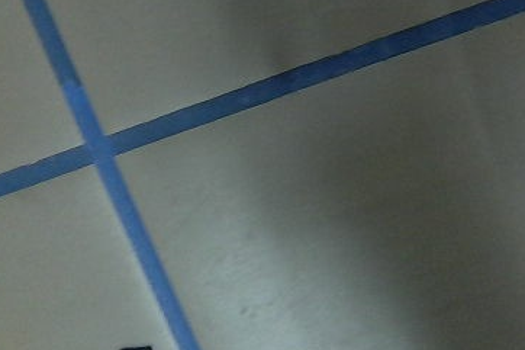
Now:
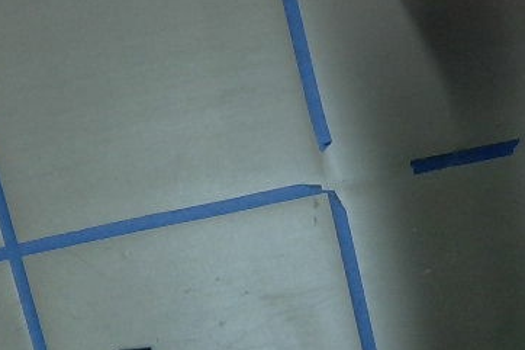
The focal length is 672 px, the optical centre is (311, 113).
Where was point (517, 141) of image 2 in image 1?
out of view
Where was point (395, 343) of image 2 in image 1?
out of view
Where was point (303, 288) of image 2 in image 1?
out of view
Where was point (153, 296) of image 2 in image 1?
out of view
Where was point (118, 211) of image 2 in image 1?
out of view
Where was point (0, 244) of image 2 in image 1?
out of view
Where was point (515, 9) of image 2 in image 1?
out of view
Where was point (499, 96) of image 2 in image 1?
out of view
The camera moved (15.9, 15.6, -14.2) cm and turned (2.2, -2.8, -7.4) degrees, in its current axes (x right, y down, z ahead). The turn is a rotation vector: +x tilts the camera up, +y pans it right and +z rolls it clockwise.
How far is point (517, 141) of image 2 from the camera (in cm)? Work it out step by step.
Match in image 1: out of view, so can't triangulate
Depth by eye ~ 45.5 cm
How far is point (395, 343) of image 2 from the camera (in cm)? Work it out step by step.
Match in image 1: out of view, so can't triangulate
Depth by eye ~ 47.8 cm
